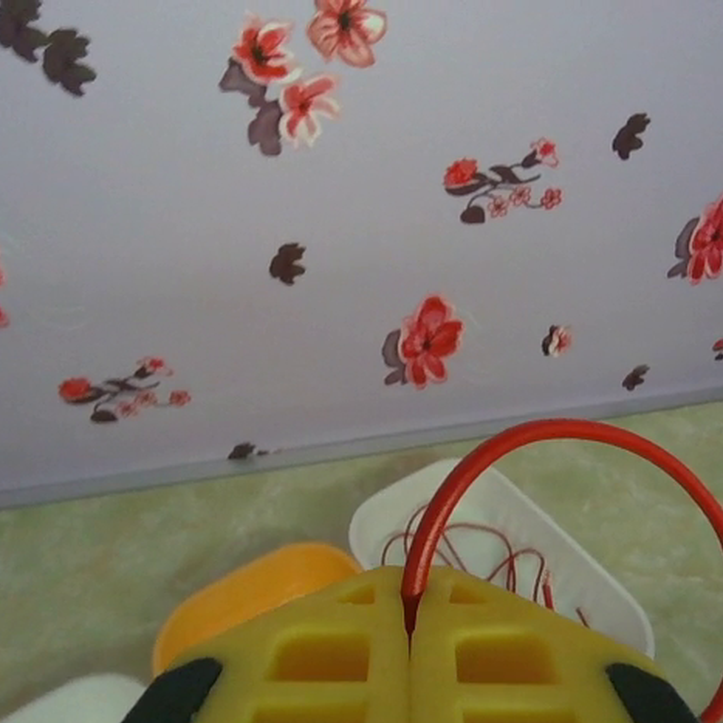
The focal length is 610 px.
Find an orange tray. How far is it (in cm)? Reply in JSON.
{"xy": [296, 572], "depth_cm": 50.8}
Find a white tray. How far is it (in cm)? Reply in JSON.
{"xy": [584, 587], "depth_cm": 51.8}
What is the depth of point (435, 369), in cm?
67.0
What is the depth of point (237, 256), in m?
0.527
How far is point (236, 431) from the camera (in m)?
0.650
